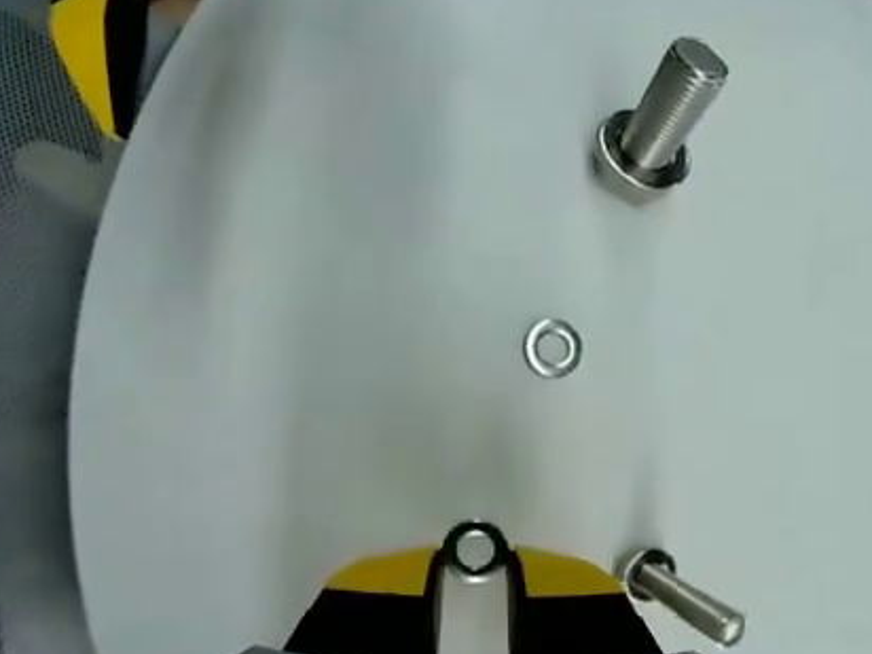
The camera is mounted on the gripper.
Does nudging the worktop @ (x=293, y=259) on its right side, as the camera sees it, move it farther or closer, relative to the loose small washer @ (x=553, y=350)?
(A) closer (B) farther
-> (B)
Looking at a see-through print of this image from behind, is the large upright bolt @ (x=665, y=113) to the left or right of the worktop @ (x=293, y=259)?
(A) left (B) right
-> (A)
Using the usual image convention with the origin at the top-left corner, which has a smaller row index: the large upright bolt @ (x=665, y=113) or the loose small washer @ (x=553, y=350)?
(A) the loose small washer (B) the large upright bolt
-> (B)
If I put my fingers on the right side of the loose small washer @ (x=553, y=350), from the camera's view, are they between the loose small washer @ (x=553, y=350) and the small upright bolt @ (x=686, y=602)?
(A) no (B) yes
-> (B)
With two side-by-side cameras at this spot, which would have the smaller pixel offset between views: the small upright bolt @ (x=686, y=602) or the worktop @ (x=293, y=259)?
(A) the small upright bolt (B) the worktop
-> (B)
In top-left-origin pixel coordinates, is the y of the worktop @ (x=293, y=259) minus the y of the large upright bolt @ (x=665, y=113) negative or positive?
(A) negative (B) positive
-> (B)
